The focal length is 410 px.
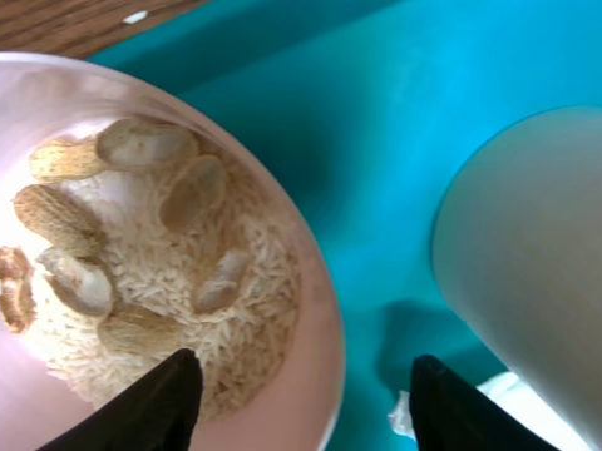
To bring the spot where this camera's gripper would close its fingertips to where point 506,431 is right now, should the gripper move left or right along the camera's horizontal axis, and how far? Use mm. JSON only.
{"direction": "right", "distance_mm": 30}

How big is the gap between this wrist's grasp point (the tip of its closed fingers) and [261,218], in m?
0.042

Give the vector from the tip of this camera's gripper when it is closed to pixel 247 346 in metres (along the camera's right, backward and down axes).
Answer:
(-0.016, -0.027, 0.002)

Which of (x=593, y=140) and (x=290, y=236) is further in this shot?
(x=290, y=236)

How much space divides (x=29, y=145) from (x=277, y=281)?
0.075 m

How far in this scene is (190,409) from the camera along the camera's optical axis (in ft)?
0.286

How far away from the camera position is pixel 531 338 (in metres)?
0.082

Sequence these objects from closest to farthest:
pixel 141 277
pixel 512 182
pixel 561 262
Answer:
pixel 561 262, pixel 512 182, pixel 141 277

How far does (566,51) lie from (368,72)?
0.053 meters

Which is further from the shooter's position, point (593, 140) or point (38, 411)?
point (38, 411)

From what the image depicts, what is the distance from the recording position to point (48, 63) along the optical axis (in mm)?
69

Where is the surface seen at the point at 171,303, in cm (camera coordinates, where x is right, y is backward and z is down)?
(-3.8, -12.0, 2.3)

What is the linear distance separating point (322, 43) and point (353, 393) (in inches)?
4.47

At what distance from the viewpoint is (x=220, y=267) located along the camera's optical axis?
116 millimetres

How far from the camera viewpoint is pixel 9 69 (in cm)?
7.3

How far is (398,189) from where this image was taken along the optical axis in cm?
12.0

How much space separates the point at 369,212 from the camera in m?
0.123

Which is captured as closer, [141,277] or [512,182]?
[512,182]

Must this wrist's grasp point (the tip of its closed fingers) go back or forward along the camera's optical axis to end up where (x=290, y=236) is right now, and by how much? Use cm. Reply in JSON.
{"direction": "forward", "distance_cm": 1.9}

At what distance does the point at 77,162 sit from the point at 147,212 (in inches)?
0.87

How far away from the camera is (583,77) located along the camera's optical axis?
108 mm

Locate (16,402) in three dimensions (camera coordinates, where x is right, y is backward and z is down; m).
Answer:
(-0.086, -0.123, 0.054)

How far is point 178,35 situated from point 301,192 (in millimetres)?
55

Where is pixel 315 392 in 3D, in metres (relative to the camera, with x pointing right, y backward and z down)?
(0.003, -0.098, 0.040)

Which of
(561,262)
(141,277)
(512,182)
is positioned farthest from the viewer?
(141,277)

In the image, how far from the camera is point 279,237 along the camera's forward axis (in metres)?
0.115
